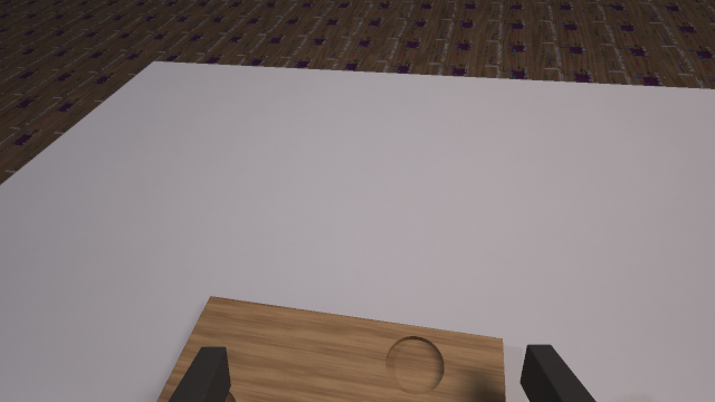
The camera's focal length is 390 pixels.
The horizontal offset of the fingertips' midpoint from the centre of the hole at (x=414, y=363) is 1.9 centimetres.
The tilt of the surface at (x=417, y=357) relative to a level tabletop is 0 degrees.
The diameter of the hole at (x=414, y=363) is 2.5 centimetres.
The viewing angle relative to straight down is 44 degrees.
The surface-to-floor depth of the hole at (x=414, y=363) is 0.4 centimetres.
